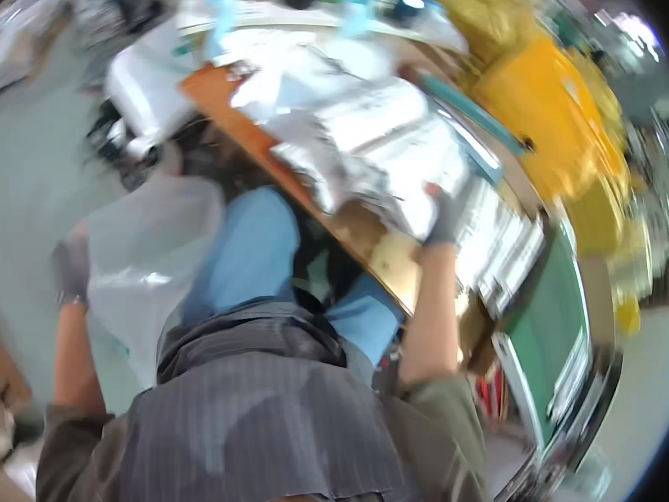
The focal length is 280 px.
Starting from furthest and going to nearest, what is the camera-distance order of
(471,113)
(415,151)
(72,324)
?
1. (471,113)
2. (415,151)
3. (72,324)

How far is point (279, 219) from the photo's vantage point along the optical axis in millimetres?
497

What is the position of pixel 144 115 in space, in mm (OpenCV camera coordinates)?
(-533, -400, 586)

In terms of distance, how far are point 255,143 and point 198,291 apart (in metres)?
0.297

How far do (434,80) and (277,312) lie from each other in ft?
1.993

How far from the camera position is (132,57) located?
0.547 m

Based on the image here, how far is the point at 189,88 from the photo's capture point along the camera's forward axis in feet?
1.527

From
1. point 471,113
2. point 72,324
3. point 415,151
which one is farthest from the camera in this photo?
point 471,113

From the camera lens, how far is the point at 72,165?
0.764 meters

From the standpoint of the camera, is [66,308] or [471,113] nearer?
[66,308]

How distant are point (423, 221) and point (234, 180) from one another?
81.8 cm

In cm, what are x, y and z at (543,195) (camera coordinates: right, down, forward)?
(61.0, -14.9, 60.7)

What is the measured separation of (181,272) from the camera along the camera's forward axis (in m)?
0.496

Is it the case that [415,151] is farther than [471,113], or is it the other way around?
[471,113]

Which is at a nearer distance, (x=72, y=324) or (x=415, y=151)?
(x=72, y=324)

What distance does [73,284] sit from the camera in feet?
0.829

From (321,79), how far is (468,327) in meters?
0.616

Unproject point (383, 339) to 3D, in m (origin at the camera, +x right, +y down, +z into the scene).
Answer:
(0.106, 0.180, 0.545)

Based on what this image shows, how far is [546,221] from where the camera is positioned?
2.013ft

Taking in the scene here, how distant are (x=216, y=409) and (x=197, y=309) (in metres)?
0.295

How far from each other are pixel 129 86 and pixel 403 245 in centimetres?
91.5

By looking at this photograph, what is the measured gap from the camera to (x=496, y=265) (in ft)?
1.874

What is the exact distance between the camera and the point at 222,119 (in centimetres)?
47.2
